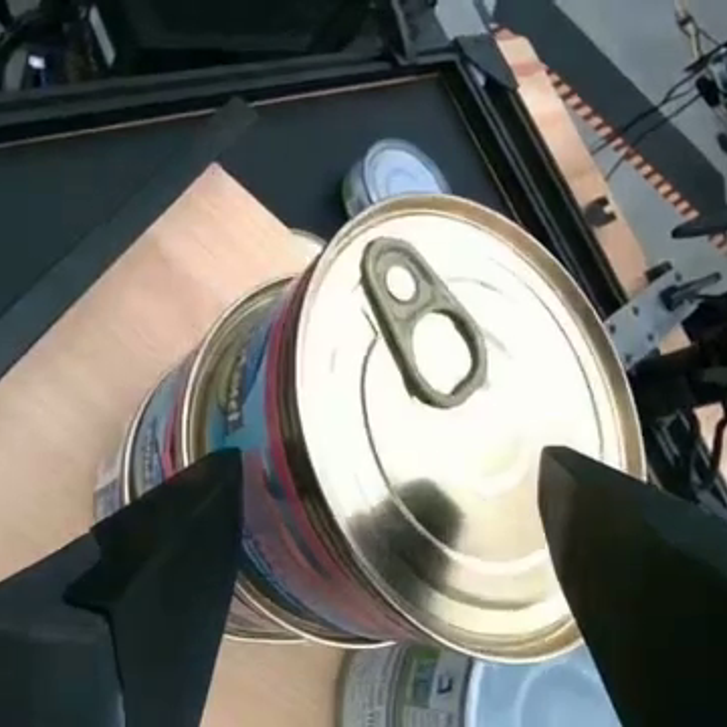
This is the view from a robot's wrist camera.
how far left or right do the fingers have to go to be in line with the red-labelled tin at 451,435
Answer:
About 1.3 centimeters to the right, I think.
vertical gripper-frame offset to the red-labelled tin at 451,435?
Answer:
Jog 0.4 centimeters up.
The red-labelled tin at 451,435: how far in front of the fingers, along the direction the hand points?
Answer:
About 1.2 centimeters along the axis.
